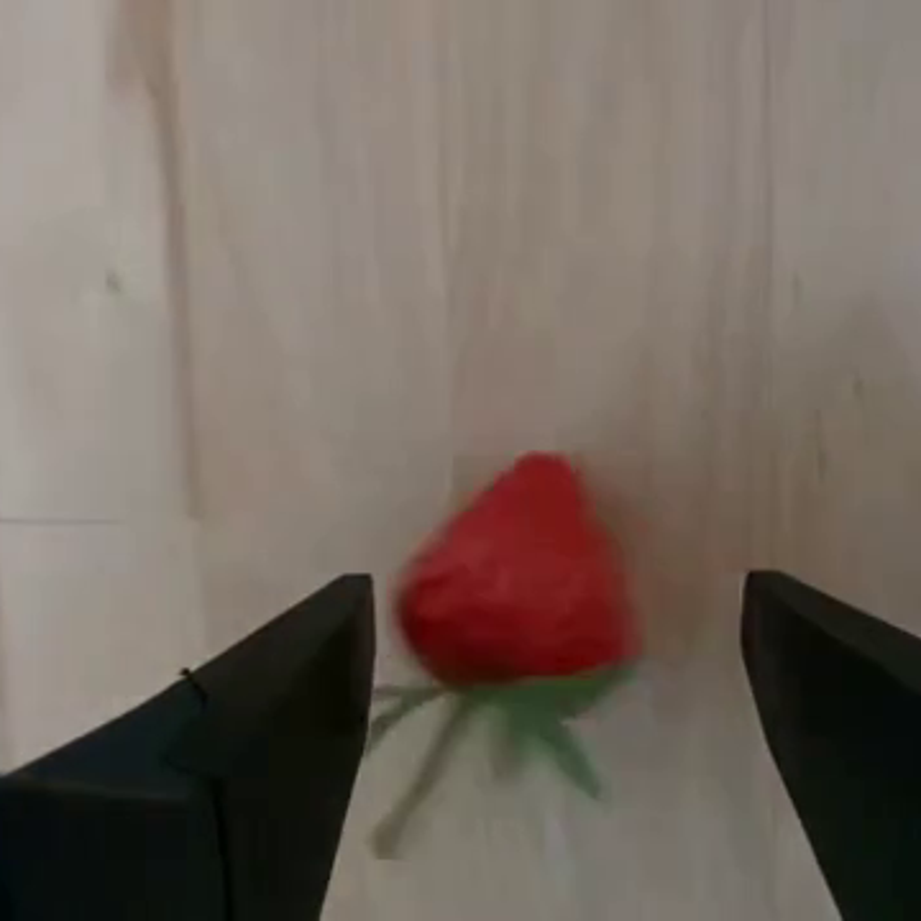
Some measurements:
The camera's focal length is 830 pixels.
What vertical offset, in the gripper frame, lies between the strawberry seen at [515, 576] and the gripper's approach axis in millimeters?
Up: 4 mm.
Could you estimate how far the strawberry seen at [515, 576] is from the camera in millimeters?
109 mm.
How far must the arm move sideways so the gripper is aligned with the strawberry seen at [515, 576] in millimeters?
Left: 6 mm.
